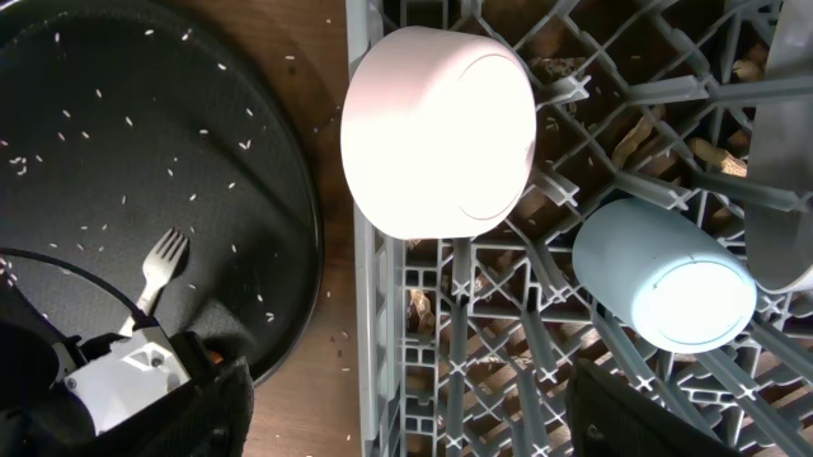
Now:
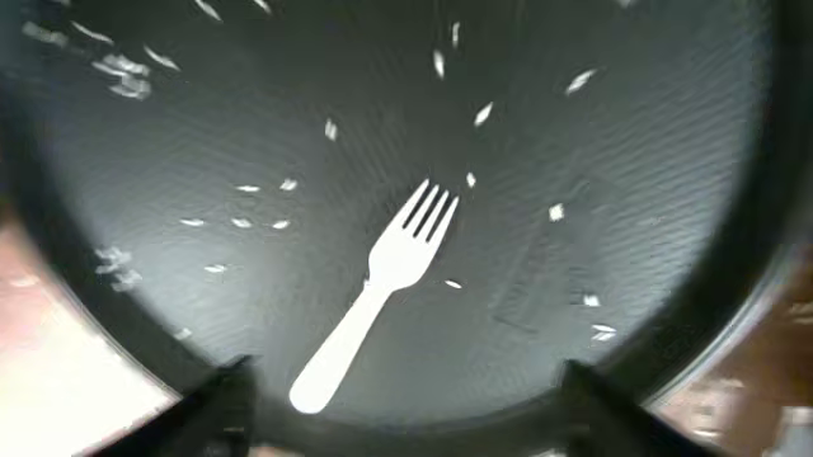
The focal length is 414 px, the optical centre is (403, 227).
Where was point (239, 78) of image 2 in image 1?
[66, 177]
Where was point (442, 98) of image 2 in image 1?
[163, 183]
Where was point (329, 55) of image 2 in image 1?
[107, 165]
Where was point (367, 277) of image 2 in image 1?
[145, 279]
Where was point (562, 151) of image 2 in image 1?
[222, 207]
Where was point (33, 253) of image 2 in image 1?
out of view
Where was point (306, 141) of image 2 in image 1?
[103, 209]
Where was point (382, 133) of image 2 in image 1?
[139, 203]
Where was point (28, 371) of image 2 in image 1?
out of view
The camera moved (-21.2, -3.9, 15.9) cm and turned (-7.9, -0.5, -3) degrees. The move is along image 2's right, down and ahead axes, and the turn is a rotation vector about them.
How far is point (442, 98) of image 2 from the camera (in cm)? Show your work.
In image 1: (163, 183)
Lens distortion: small
Without the rotation = (163, 183) rotated by (7.9, 0.5, 3) degrees = (166, 112)
Disparity in x = 166 - 442 = -276 px
Pixels from centre = 166 - 403 = -237 px
Depth = (focal length * move right - pixels from centre * move ahead) / disparity = (414 * (-21.2) - (-237) * 15.9) / (-276) = (-8776.8 - (-3768.3)) / (-276) = -5008.5 / (-276) = 18.1 cm
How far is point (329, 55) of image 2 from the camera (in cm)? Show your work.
In image 1: (107, 165)
Lens distortion: small
Without the rotation = (107, 165) rotated by (7.9, 0.5, 3) degrees = (108, 90)
Disparity in x = 108 - 329 = -221 px
Pixels from centre = 108 - 403 = -295 px
Depth = (focal length * move right - pixels from centre * move ahead) / disparity = (414 * (-21.2) - (-295) * 15.9) / (-221) = (-8776.8 - (-4690.5)) / (-221) = -4086.3 / (-221) = 18.5 cm
